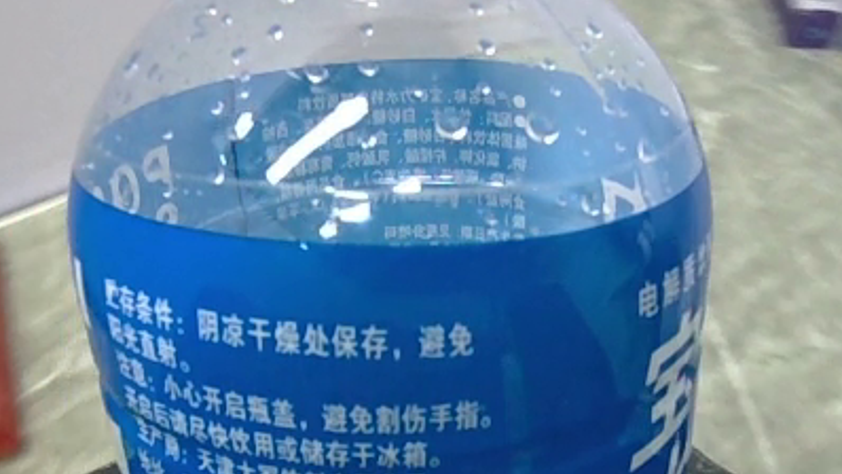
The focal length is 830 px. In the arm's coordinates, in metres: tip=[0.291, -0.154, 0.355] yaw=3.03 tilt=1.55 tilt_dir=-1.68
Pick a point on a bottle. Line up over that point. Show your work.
Bottle: pixel (392, 191)
Spot straight below the gripper: (438, 416)
Error right in the picture ≈ -0.001 m
Error up in the picture ≈ -0.031 m (measured parallel to the ground, though from here the point appears above the landing spot)
Picture right, in the arm's axes = (cos(yaw), sin(yaw)) = (cos(3.03), sin(3.03)) = (-0.994, 0.111)
Picture up, in the arm's axes = (-sin(yaw), cos(yaw)) = (-0.111, -0.994)
Move = error right × picture right + error up × picture up = -0.001 × (-0.994, 0.111) + (-0.031) × (-0.111, -0.994) = (0.004, 0.031) m
Goal = tip + move = (0.291, -0.154) + (0.004, 0.031) = (0.295, -0.123) m
Distance to move = √(0.004² + 0.031²) = 0.031 m
Lined up before moving (within 0.02 m)? 0.031 ≥ 0.02, so no
